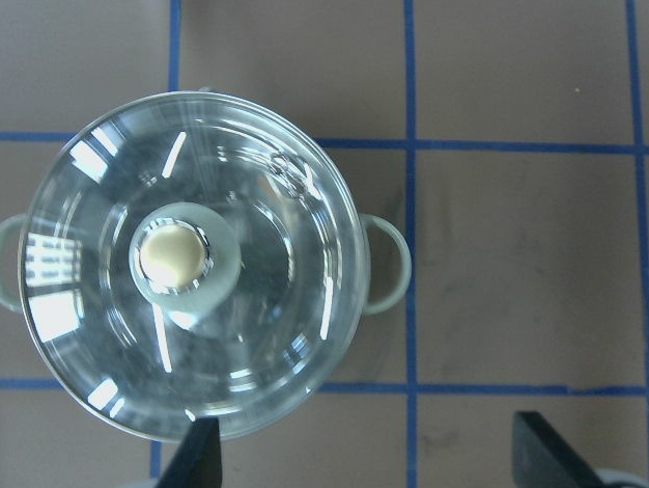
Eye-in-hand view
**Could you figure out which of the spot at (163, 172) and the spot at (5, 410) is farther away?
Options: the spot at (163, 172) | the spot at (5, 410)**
the spot at (5, 410)

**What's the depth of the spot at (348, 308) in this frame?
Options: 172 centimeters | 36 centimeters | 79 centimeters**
36 centimeters

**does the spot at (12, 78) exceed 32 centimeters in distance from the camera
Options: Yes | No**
Yes

